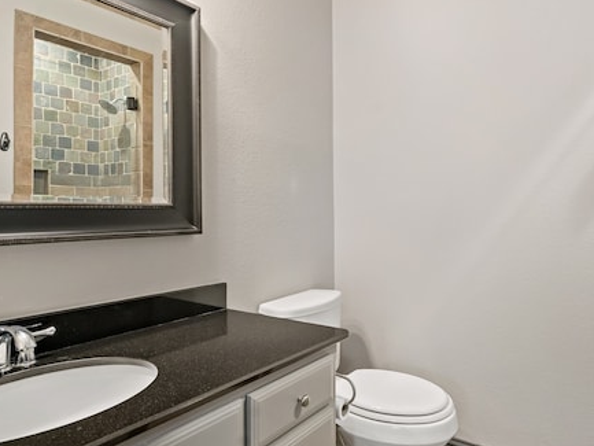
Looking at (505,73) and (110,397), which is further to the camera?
(505,73)

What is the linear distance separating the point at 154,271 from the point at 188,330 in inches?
8.9

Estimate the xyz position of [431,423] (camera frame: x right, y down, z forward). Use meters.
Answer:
(0.46, 0.68, 1.43)

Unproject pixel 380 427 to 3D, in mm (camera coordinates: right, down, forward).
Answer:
(290, 700, 1467)

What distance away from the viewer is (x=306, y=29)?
207cm

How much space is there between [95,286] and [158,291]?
20 cm

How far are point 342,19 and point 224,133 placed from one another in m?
1.02

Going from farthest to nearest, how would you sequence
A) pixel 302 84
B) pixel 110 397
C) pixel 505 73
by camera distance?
1. pixel 302 84
2. pixel 505 73
3. pixel 110 397

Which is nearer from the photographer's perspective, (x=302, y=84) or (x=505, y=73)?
(x=505, y=73)

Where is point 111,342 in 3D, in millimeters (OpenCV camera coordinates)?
(-493, 324, 1259)

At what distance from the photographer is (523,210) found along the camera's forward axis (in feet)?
5.46

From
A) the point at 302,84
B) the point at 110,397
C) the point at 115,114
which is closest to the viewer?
the point at 110,397

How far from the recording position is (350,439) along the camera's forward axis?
5.13ft

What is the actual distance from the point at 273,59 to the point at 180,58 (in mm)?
500

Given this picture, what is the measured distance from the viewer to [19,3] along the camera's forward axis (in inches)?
45.6

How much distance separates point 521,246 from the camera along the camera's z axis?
167cm

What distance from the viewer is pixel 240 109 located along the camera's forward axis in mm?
1725

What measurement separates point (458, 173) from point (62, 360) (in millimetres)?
1542

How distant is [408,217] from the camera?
1.99 metres

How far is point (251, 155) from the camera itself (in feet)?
5.81

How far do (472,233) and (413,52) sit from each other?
34.5 inches

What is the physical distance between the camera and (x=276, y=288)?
189cm

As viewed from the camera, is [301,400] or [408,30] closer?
[301,400]
